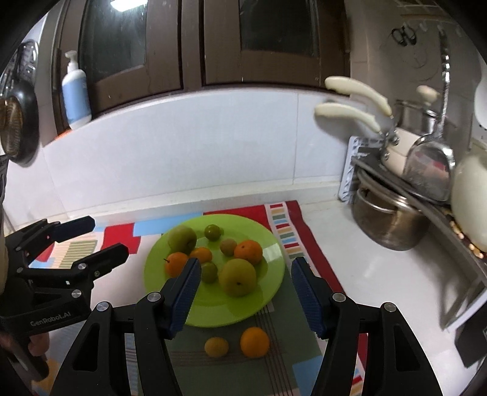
Of the plate at pixel (213, 308) and the colourful patterned cloth at pixel (289, 367), the shallower in depth is the colourful patterned cloth.
The colourful patterned cloth at pixel (289, 367) lies at a distance from the steel pot at pixel (399, 228) of about 291 mm.
The range from the camera to the steel pot at pixel (399, 228) is 256 mm.
The big yellow-green fruit at pixel (237, 278) is roughly 48 mm across.
